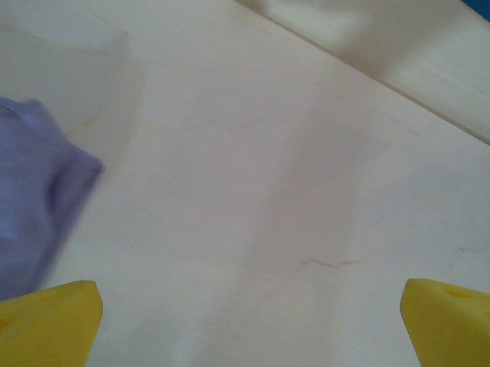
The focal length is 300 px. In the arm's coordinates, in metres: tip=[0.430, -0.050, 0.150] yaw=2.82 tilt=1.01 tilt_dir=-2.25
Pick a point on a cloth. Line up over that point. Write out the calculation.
Cloth: at (48, 176)
Going straight down, the gripper lands at: (156, 315)
Offset right in the image ≈ -0.077 m
Offset up in the image ≈ 0.068 m
Image right, in the arm's axes = (cos(yaw), sin(yaw)) = (cos(2.82), sin(2.82)) = (-0.949, 0.316)
Image up, in the arm's axes = (-sin(yaw), cos(yaw)) = (-0.316, -0.949)
Move = offset right · image right + offset up · image up = -0.077 · (-0.949, 0.316) + 0.068 · (-0.316, -0.949) = (0.052, -0.089) m
New position = tip + move = (0.430, -0.050) + (0.052, -0.089) = (0.482, -0.139) m
Length of the move = √(0.052² + (-0.089)²) = 0.103 m
Lined up before the move (within 0.02 m)? 0.103 ≥ 0.02, so no
